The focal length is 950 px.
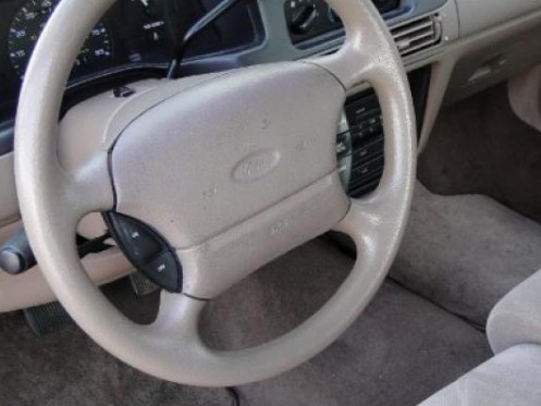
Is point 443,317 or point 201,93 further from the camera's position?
point 443,317

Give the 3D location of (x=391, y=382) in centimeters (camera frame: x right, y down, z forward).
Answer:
(26, 38, 200)

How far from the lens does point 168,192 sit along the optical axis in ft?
3.76

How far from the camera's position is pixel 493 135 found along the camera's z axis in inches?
104

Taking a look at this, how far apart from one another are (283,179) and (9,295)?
0.56 m

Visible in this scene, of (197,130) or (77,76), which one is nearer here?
(197,130)

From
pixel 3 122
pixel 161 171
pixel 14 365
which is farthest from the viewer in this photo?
pixel 14 365

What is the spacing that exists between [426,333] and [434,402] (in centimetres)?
83

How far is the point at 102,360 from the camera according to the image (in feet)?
6.54

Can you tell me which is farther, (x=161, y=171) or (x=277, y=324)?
(x=277, y=324)

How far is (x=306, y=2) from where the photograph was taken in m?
1.68

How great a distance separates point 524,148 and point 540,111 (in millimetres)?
145

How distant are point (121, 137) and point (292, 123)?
230mm

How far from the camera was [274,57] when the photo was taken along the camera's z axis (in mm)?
1639

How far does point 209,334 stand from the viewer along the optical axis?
2.17 metres

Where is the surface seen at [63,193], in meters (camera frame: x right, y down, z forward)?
(-0.23, -0.01, 1.08)

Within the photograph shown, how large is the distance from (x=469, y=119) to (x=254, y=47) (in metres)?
1.16

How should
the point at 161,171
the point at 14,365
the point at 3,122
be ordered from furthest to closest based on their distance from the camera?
the point at 14,365 > the point at 3,122 > the point at 161,171

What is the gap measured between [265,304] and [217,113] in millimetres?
1025

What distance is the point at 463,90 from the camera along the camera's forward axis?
2.33 meters

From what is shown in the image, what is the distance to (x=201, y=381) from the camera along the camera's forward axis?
119 centimetres

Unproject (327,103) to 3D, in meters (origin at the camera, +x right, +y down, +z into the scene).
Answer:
(0.08, -0.14, 1.30)

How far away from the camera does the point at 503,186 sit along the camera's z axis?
2559mm
